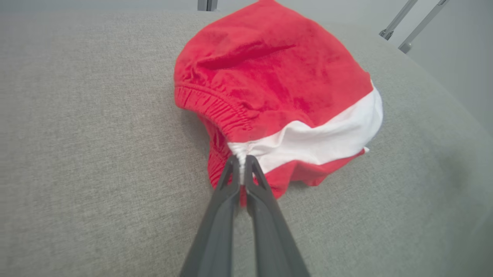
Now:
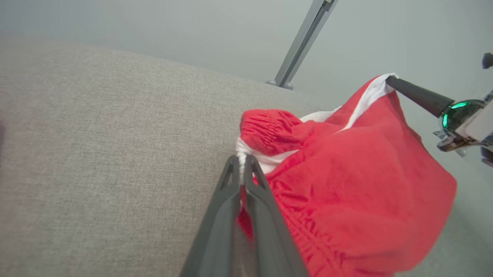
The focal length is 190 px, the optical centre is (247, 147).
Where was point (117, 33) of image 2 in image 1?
out of view
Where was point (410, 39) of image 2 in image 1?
out of view
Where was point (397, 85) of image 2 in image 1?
out of view
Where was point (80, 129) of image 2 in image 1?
out of view
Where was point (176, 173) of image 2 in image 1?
[38, 108]
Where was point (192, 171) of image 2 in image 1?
[55, 102]
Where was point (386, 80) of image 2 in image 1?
out of view
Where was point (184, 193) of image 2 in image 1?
[46, 122]
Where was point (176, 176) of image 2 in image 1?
[38, 110]
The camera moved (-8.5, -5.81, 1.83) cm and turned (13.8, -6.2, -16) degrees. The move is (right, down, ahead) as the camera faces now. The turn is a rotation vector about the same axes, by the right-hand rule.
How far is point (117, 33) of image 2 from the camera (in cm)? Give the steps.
In image 1: out of view, so can't triangulate
Depth by eye ≈ 46.6 cm
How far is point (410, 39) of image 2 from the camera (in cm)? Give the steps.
In image 1: out of view, so can't triangulate
Depth by eye ≈ 58.9 cm
